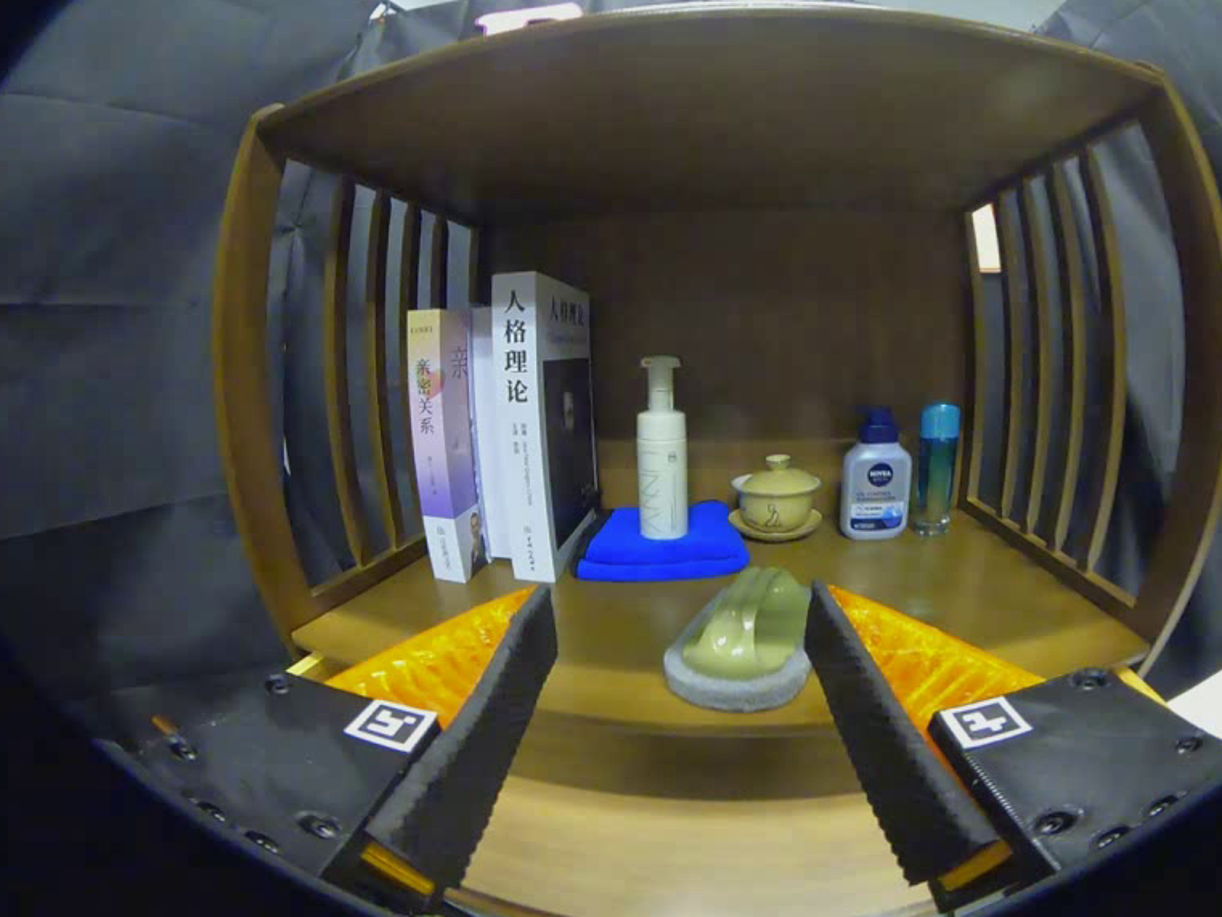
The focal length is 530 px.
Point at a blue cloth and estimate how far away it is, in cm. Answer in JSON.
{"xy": [622, 556], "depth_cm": 39.0}
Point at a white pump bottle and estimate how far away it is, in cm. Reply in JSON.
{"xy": [657, 424], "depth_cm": 44.6}
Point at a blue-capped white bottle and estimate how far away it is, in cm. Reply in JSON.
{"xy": [879, 460], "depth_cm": 43.9}
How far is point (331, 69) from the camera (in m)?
0.800
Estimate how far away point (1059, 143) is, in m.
0.276
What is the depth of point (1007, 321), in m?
0.413
